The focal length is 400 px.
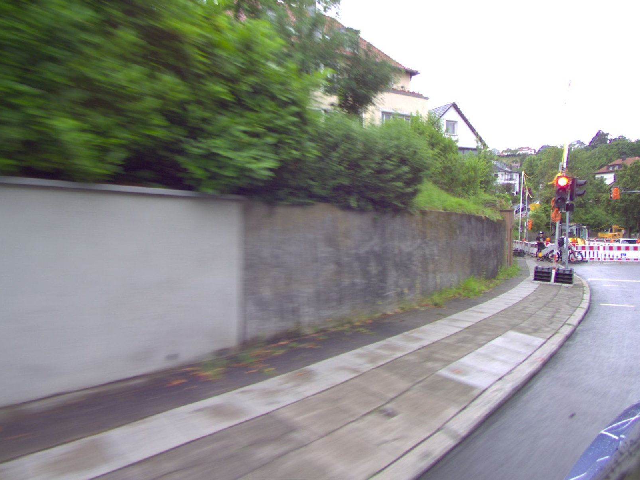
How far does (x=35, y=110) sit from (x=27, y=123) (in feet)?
0.36

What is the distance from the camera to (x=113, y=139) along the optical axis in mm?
3420

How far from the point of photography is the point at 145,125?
4.06 m

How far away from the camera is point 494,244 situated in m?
12.5

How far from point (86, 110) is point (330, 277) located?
3.63m

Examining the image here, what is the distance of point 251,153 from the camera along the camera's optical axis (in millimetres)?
4426

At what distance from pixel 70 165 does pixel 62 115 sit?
1.23ft

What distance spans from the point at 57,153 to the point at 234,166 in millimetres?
1523

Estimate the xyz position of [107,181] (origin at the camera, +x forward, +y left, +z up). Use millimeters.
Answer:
(3805, 2102, 565)

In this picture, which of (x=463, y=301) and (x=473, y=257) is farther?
(x=473, y=257)

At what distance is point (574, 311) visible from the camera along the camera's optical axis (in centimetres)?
767

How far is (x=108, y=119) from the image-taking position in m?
3.24

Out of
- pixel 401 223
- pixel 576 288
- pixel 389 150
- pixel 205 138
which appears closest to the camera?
pixel 205 138

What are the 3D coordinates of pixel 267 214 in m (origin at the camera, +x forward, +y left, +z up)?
(4.89, 0.65, 0.30)

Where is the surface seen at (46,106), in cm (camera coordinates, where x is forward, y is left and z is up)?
(286, 206, 97)

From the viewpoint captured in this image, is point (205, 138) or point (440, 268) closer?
point (205, 138)

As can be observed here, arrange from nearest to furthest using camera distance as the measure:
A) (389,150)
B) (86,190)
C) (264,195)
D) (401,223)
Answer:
(86,190) < (264,195) < (389,150) < (401,223)

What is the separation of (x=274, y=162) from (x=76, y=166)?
2.01m

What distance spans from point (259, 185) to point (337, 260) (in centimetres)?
168

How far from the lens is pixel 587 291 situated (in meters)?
10.6

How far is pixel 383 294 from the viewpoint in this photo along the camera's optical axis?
22.2 feet

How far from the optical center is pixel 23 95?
2735 mm

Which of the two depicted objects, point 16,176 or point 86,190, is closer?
point 16,176
